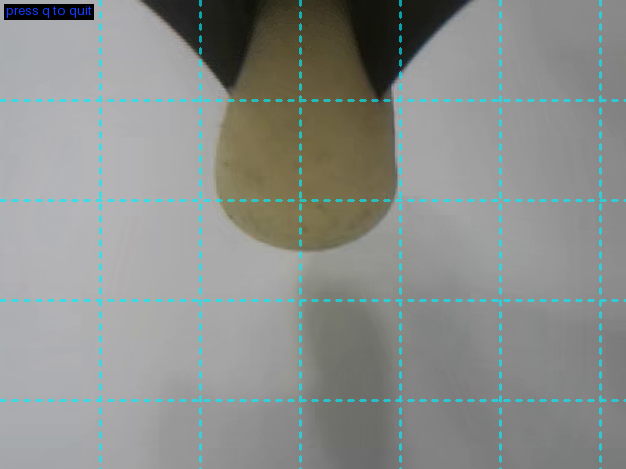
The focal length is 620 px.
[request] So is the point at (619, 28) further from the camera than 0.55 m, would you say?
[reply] Nope.
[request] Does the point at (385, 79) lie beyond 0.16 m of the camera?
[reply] Nope.
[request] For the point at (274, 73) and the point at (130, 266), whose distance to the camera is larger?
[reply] The point at (130, 266).
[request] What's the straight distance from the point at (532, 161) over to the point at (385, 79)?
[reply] Roughly 0.139 m.
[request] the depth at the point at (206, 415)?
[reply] Roughly 0.176 m.
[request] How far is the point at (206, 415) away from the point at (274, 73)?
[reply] Roughly 0.114 m.
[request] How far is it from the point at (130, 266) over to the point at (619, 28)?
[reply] Roughly 0.205 m.
